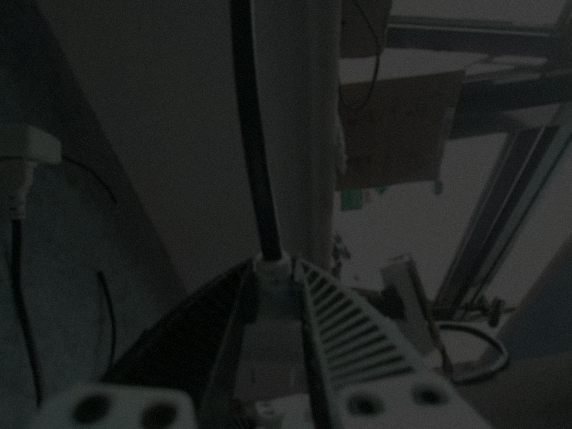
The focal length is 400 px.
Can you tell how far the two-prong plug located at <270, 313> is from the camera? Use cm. about 13cm
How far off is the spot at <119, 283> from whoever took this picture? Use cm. about 44cm
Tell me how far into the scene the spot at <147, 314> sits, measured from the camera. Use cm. about 51cm
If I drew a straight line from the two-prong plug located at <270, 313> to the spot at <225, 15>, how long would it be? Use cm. about 33cm
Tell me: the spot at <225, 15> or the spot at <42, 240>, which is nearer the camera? the spot at <42, 240>
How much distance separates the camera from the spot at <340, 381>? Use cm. about 8cm
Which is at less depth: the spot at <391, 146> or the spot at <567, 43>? the spot at <391, 146>
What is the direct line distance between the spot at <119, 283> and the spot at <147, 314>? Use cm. about 9cm
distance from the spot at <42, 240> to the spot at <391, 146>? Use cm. about 41cm
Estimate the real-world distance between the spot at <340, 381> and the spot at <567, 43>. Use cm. about 75cm
